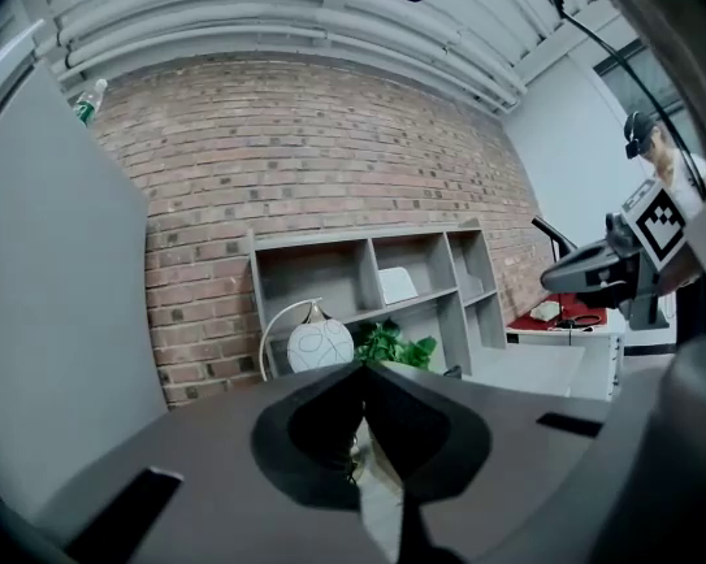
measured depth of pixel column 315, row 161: 670 mm
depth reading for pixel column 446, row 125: 997 mm
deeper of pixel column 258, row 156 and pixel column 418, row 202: Pixel column 418, row 202
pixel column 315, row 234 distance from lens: 645 mm
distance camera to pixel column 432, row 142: 910 mm
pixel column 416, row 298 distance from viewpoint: 604 mm
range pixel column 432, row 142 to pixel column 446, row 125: 318 mm
